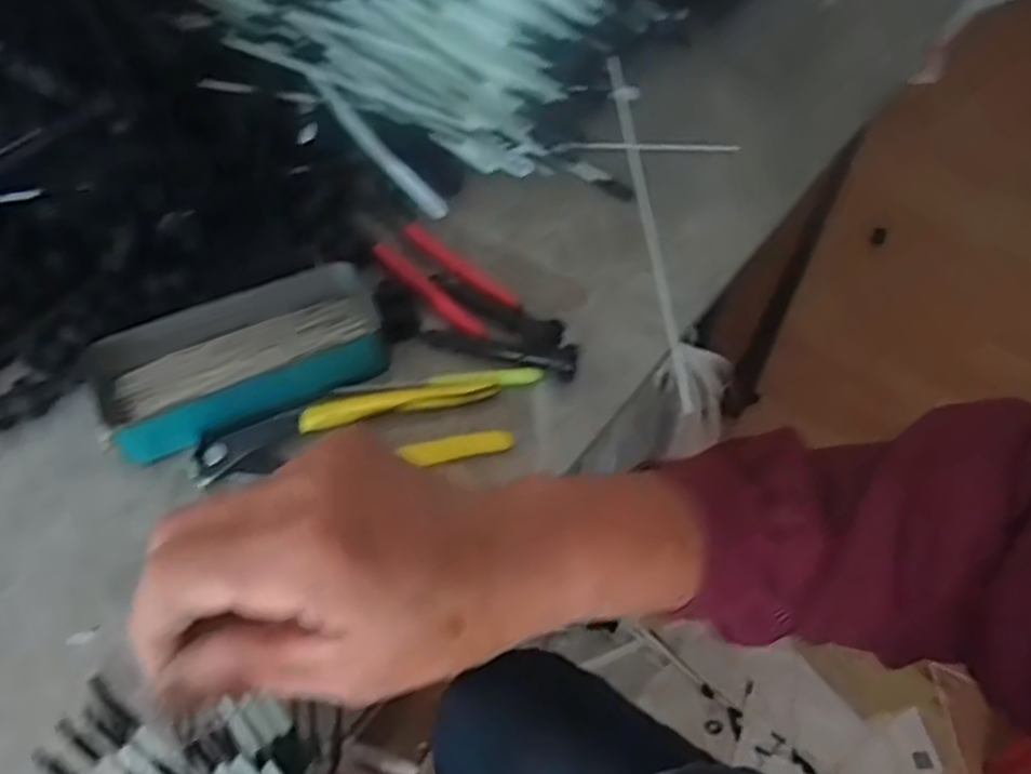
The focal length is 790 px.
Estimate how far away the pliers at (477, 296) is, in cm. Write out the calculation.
Edge pixels: (358, 218), (577, 367)
Real span across the view ≈ 15.9 cm
Span in the image = √((577 - 358)² + (367 - 218)²) = 265 px
Depth = focal length · real span / span in the image = 790 · 15.9 / 265 = 47.4 cm
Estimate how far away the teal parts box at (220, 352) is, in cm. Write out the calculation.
Edge pixels: (97, 412), (378, 311)
Real span across the view ≈ 16.3 cm
Span in the image = √((378 - 97)² + (412 - 311)²) = 299 px
Depth = focal length · real span / span in the image = 790 · 16.3 / 299 = 43.1 cm
